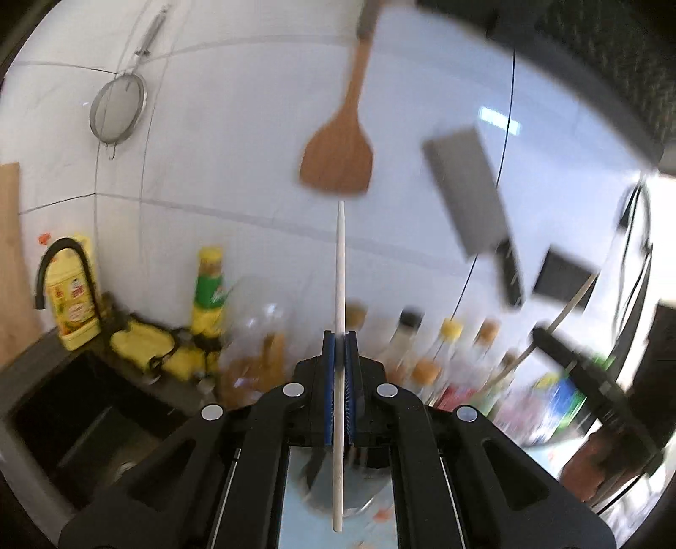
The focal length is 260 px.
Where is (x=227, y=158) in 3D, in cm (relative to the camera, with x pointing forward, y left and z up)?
(34.4, 16.7, 17.7)

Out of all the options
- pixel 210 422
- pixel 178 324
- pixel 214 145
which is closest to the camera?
pixel 210 422

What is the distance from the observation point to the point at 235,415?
70 millimetres

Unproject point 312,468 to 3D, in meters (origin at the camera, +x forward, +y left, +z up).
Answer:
(0.249, 0.031, -0.235)

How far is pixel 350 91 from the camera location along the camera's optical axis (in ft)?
0.945

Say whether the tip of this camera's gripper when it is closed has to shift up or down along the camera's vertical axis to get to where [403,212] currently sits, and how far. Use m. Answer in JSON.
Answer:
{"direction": "up", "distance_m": 0.120}

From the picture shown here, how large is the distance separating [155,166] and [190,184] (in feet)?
0.327

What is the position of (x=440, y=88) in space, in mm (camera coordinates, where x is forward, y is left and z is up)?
(275, -145, 262)

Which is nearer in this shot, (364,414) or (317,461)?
(364,414)

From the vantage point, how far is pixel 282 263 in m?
0.392

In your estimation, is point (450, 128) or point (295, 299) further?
point (295, 299)

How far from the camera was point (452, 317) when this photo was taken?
0.390 m

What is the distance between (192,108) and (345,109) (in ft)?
0.846

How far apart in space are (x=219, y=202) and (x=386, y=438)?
1.307 ft

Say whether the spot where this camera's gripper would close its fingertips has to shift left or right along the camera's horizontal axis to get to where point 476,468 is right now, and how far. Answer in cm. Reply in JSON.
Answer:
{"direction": "right", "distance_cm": 3.3}

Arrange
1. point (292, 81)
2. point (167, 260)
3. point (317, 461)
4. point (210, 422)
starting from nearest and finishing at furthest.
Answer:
1. point (210, 422)
2. point (317, 461)
3. point (292, 81)
4. point (167, 260)

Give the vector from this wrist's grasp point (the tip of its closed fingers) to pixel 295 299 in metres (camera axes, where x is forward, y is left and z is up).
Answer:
(0.279, 0.065, -0.005)

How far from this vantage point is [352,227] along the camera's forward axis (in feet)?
1.186

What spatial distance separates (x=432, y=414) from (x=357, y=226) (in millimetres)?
311

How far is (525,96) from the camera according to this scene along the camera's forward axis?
0.252 meters

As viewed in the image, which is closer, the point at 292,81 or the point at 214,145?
the point at 292,81

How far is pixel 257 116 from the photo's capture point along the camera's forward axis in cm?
31.8

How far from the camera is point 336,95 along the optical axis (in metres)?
0.297

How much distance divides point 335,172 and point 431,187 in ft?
0.434

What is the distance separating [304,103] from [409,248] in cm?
25.7

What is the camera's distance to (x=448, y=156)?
30.1cm

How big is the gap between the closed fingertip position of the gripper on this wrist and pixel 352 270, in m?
0.257
